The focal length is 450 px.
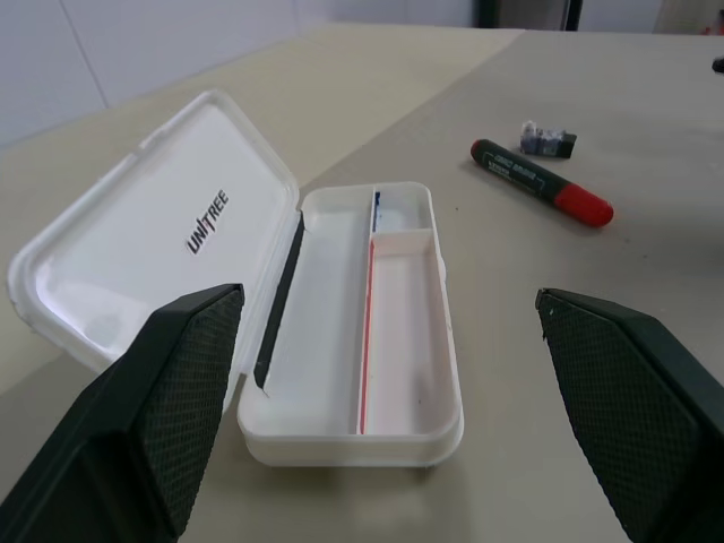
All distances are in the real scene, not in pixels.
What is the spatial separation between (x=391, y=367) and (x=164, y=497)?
13.8 cm

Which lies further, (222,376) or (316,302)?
(316,302)

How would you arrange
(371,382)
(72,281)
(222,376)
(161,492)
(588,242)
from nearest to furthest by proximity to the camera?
(161,492) < (222,376) < (72,281) < (371,382) < (588,242)

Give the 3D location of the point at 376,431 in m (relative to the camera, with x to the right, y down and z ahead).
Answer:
(0.006, 0.062, 0.173)

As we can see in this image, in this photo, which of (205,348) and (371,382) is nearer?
(205,348)

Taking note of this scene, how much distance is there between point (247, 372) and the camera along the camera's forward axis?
180mm

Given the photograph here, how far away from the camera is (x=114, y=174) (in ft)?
0.514

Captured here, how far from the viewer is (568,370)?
0.090 metres

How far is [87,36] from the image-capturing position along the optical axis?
0.513 meters

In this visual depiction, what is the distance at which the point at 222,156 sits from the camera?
22.0cm

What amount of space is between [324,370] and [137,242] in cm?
9.1

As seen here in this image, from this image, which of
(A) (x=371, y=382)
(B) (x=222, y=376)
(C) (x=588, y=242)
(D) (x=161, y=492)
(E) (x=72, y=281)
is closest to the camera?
(D) (x=161, y=492)

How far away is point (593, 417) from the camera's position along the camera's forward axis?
0.264 ft

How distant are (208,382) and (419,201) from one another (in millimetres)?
238

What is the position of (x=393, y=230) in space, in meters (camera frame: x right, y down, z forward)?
(0.019, -0.026, 0.272)

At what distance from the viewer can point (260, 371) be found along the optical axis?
0.189 m

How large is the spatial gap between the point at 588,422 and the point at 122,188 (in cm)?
16.0

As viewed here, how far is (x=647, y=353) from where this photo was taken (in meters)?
0.067

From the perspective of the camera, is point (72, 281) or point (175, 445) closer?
point (175, 445)

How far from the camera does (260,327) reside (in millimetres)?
202

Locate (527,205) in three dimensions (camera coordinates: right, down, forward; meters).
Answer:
(0.112, -0.046, 0.299)

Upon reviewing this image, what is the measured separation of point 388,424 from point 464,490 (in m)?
0.037

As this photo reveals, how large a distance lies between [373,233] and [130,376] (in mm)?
203
